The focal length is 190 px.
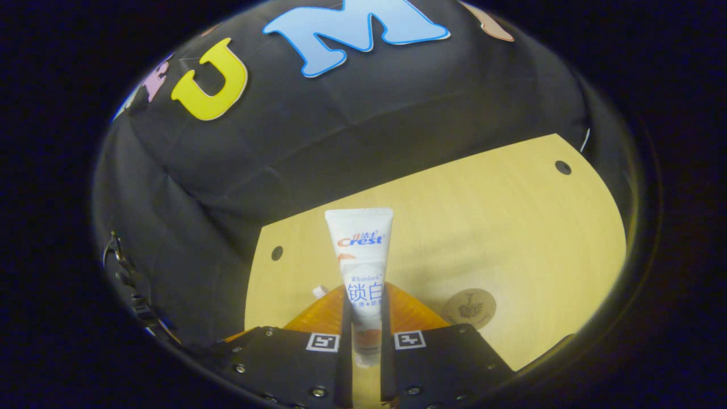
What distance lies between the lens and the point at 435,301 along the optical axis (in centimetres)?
25.2

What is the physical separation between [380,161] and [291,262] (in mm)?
417

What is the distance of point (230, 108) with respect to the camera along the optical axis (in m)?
0.32

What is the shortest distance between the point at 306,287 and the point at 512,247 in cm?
45.5

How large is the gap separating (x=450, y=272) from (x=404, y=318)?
0.757 ft

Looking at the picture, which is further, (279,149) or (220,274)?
(220,274)

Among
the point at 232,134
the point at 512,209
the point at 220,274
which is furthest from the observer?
the point at 220,274

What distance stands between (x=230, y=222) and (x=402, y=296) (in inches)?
33.65

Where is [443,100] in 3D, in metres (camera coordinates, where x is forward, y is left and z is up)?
(0.338, -0.195, 0.303)

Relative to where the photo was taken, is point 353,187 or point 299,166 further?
point 353,187

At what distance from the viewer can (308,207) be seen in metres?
0.64

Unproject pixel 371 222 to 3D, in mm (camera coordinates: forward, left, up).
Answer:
(112, -5, -9)

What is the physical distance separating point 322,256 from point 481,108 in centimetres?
61.6

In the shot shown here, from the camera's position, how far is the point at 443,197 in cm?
38.4

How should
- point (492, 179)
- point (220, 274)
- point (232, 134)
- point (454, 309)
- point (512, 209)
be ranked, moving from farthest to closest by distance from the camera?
point (220, 274)
point (232, 134)
point (492, 179)
point (512, 209)
point (454, 309)

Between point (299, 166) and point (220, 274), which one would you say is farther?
point (220, 274)

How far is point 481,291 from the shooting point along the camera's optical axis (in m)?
0.22

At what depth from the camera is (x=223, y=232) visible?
2.222ft

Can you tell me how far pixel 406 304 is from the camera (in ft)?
0.34

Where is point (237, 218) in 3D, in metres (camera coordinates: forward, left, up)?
(0.670, 0.561, -0.046)

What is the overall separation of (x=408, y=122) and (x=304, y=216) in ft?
1.50

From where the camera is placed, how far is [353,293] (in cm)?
11.6

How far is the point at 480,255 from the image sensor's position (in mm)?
264
